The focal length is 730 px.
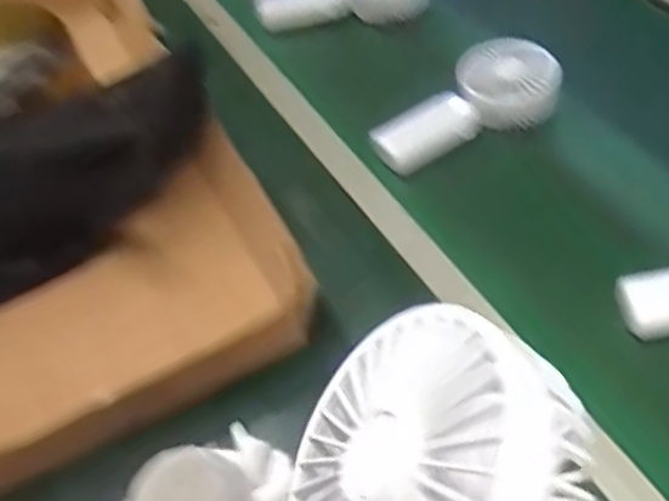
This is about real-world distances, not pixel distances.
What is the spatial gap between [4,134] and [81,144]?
0.065 m

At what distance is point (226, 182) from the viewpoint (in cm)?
58.0

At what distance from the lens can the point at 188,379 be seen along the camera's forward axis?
47.0 cm

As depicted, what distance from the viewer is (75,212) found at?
0.627 m

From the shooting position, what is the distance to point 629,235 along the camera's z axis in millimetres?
858

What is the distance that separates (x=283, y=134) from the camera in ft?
1.974

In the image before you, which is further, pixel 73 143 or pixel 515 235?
pixel 515 235

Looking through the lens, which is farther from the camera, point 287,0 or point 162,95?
point 287,0

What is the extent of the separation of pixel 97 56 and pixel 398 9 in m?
0.347

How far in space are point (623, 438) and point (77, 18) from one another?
69.1 centimetres

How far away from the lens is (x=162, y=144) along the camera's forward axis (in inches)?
23.95

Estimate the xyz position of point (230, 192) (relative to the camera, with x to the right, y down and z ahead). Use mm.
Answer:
(-79, -44, 585)

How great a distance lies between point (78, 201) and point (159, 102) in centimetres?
10.6

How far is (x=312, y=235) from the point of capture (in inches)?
25.25

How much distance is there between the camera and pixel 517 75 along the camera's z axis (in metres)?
0.642

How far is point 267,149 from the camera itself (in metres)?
0.609

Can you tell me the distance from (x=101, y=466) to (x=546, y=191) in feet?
1.875

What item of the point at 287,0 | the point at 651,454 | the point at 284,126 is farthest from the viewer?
the point at 287,0

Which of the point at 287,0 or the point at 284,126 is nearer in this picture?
the point at 284,126

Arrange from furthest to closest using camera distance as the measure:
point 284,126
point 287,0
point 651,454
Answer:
point 287,0
point 284,126
point 651,454

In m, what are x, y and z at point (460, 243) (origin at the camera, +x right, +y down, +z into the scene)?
(0.151, -0.008, 0.850)

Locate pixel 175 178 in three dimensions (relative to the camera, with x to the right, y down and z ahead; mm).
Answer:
(-122, -55, 595)

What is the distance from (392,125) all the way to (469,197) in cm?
23.0
